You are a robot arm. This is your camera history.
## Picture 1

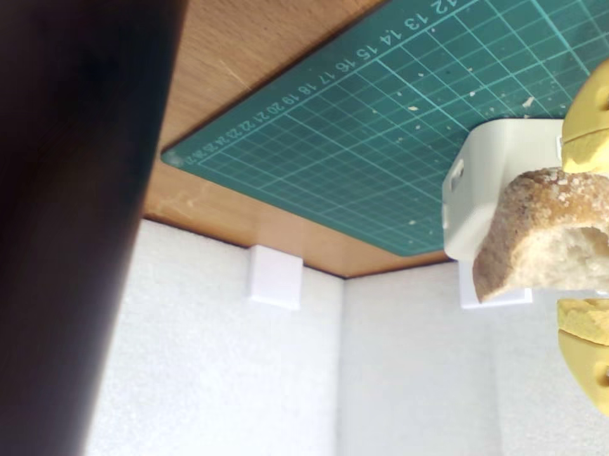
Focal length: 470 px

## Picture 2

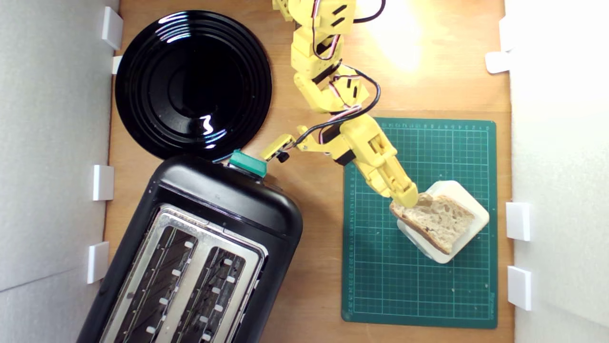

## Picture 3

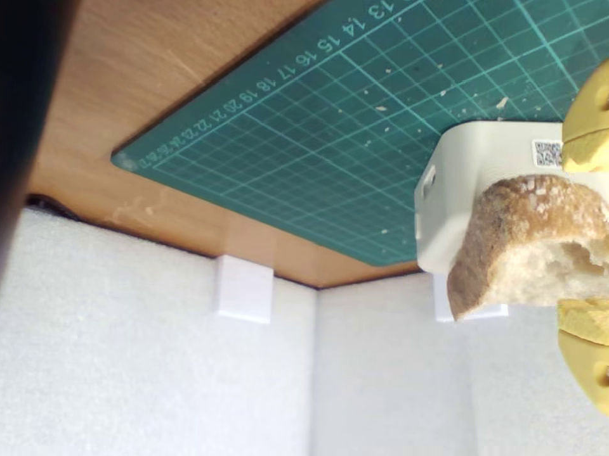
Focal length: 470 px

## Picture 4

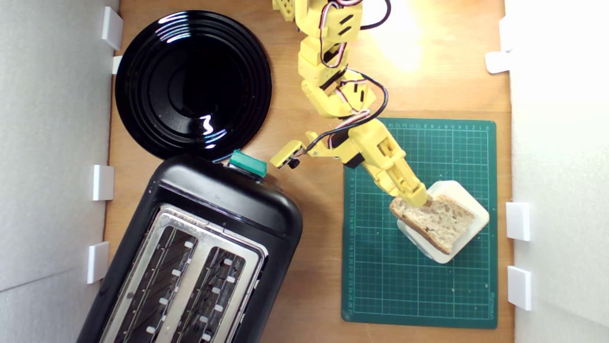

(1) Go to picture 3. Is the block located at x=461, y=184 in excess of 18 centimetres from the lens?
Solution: yes
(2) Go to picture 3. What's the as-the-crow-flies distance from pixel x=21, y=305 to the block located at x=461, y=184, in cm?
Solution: 33 centimetres
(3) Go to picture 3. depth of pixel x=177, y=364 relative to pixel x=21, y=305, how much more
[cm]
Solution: 8 centimetres
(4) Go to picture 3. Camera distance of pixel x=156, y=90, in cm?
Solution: 25 centimetres
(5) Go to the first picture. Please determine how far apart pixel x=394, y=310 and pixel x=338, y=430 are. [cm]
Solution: 16 centimetres
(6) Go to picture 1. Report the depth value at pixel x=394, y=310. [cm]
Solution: 56 centimetres
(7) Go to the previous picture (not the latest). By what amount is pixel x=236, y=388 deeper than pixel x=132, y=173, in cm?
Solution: 15 centimetres
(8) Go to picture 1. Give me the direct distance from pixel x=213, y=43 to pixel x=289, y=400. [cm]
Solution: 41 centimetres
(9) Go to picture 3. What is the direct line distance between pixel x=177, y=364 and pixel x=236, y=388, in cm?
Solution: 8 centimetres
